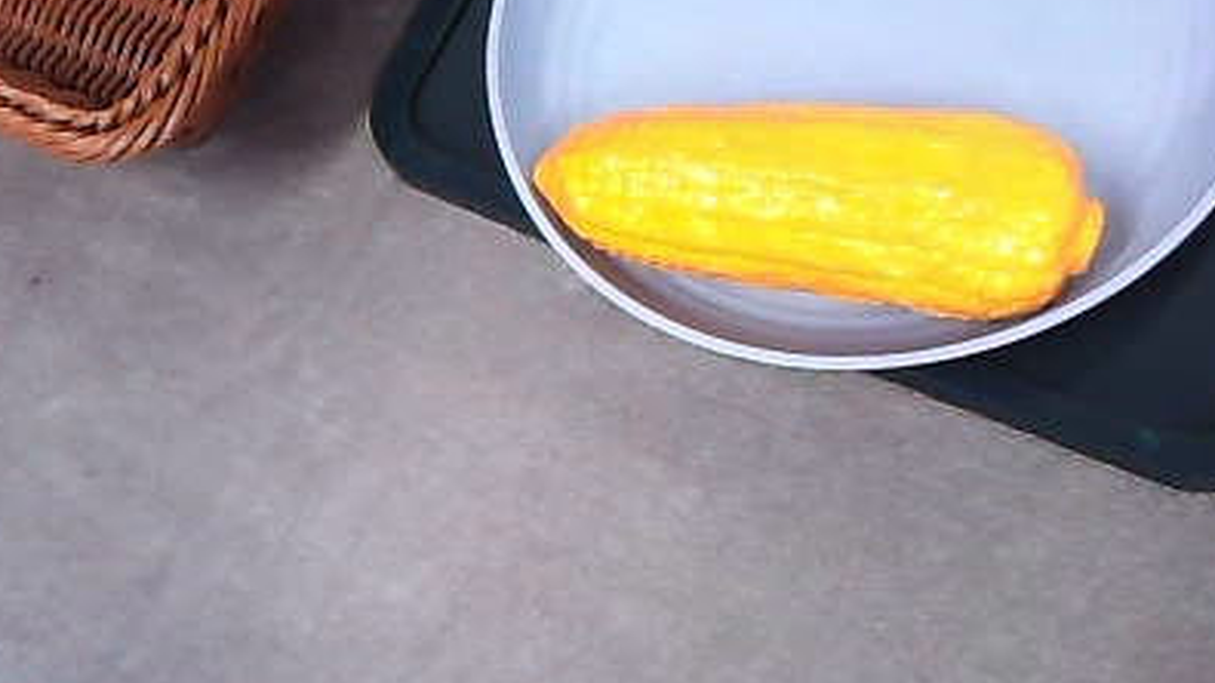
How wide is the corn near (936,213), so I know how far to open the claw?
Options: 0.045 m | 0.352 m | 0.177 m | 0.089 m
0.045 m
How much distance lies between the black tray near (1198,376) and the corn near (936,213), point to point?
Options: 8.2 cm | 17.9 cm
8.2 cm
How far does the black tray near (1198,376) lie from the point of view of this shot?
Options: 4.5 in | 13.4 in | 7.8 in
13.4 in
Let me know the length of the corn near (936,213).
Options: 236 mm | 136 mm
136 mm
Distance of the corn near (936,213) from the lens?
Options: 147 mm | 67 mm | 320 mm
320 mm
